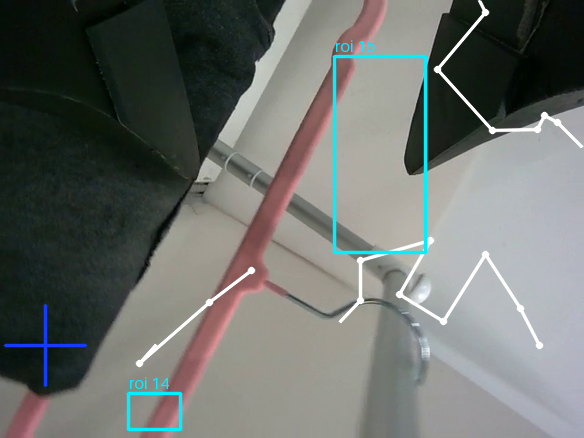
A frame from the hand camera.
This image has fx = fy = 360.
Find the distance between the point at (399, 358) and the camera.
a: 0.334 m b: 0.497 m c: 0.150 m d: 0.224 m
c: 0.150 m
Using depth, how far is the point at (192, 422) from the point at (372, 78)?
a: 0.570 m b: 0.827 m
b: 0.827 m
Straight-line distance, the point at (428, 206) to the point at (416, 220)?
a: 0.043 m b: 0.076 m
a: 0.043 m
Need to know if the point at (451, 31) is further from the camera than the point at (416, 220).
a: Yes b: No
b: No
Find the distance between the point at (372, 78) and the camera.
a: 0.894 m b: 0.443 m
a: 0.894 m
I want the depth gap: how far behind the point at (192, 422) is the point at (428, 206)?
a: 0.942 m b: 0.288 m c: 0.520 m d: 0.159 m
c: 0.520 m
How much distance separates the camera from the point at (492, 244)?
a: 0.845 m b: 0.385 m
a: 0.845 m
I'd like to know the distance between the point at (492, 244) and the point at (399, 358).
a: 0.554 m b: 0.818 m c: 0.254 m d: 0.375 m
b: 0.818 m
